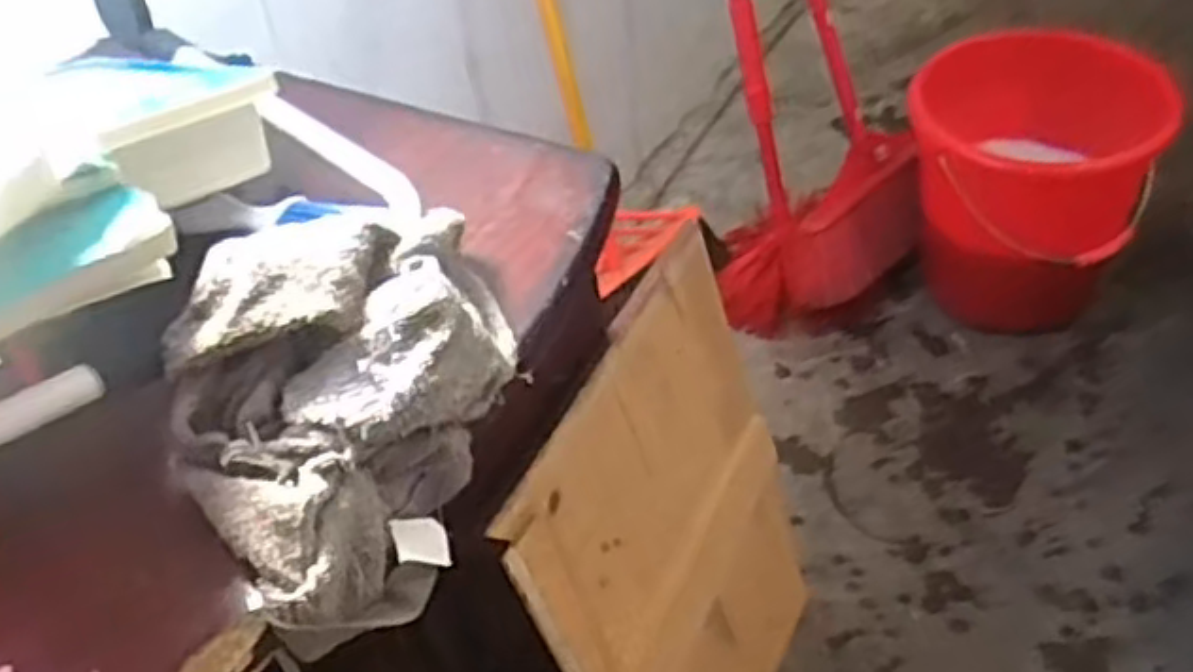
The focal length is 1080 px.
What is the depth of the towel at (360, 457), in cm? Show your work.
Opposite edges: (323, 213), (323, 655)
True size ≈ 20.1 cm
Size in pixels = 655 - 213 = 442 px
Depth = focal length * true size / size in pixels = 1080 * 20.1 / 442 = 49.1 cm
